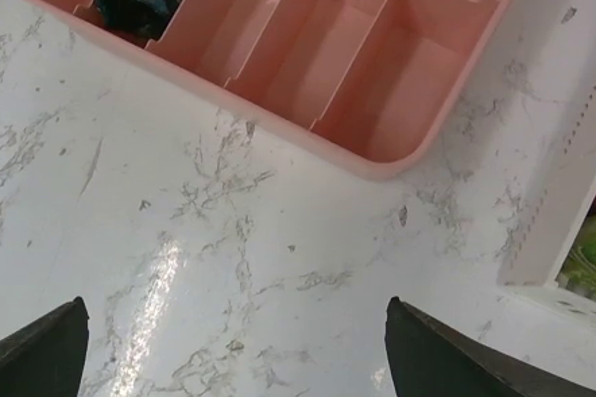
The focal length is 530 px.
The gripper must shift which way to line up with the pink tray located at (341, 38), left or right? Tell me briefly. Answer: Should be right.
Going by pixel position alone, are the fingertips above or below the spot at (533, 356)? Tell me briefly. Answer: The fingertips appear above the spot at (533, 356) in the shot.
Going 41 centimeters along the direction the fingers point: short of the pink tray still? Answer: no
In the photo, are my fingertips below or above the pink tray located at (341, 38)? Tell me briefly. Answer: The fingertips appear below the pink tray located at (341, 38) in the photo.
